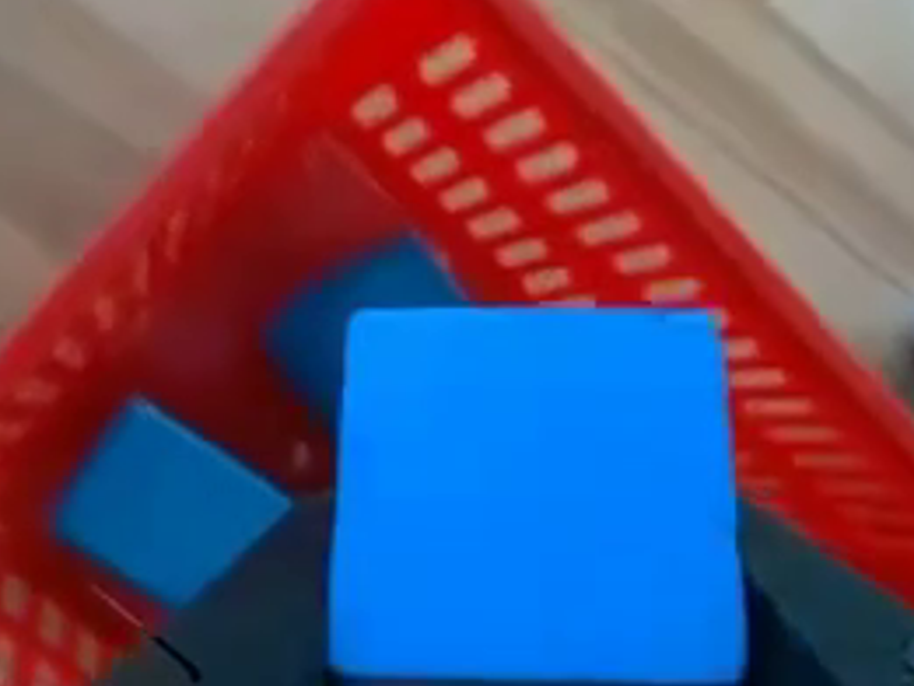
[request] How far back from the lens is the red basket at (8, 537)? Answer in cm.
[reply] 17.9
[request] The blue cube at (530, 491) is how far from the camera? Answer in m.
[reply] 0.081
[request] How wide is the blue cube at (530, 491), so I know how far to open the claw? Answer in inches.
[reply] 1.1
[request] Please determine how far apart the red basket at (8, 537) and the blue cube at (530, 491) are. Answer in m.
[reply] 0.122
